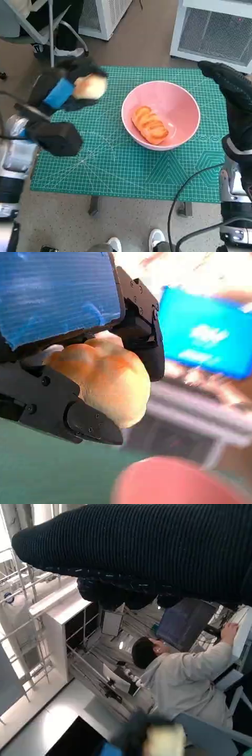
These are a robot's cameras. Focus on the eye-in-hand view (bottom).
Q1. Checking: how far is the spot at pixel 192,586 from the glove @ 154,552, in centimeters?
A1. 1.6cm.

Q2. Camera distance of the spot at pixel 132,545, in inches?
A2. 2.6in.

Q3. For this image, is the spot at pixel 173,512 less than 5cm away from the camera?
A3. No.

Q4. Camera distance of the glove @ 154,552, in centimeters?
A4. 6.6cm.

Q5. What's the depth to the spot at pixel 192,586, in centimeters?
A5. 6.7cm.

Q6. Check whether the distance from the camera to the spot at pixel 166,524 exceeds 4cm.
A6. Yes.

